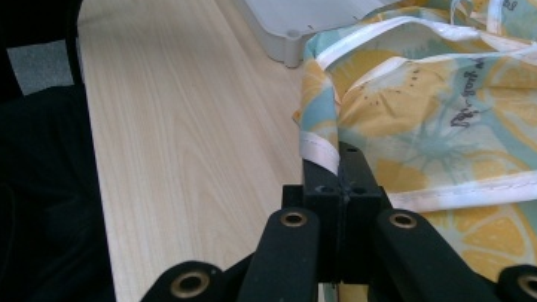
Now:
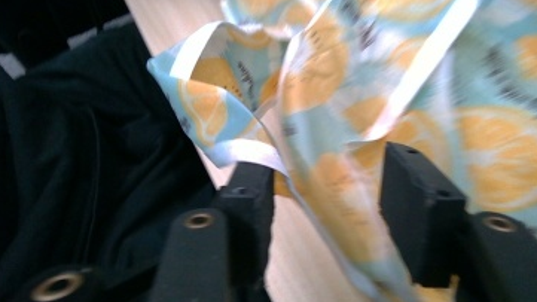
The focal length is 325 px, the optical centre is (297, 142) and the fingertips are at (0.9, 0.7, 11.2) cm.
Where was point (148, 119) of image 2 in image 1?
[76, 203]
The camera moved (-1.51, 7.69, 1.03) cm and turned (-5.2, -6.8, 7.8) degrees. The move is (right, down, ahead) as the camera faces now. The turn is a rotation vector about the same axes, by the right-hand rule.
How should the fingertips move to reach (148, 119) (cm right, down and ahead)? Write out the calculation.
Same point in image 1: (76, 203)
Lens distortion: small
With the camera's turn undone = (76, 203) rotated by (5.2, 6.8, -7.8) degrees = (139, 194)
Shift in y = 194 − 119 = 75 px
Pixels from centre = 194 − 142 = 52 px
Depth = (focal length × move down − pixels from centre × move ahead) ÷ shift = (325 × 7.69 − 52 × 1.03) ÷ 75 = (2499.25 − 53.56) ÷ 75 = 2445.69 ÷ 75 = 32.6 cm
Right of the camera = (x − centre x) × depth ÷ focal length = (148 − 297) × 32.6 ÷ 325 = -14.9 cm
Down from the camera = (y − centre y) × depth ÷ focal length = (119 − 142) × 32.6 ÷ 325 = -2.3 cm
From the fingertips = (right, down, depth) − fingertips = (-14.9, -2.3, 32.6) − (0.9, 0.7, 11.2) = (-15.8, -3.0, 21.4) cm
Between the fingers? no
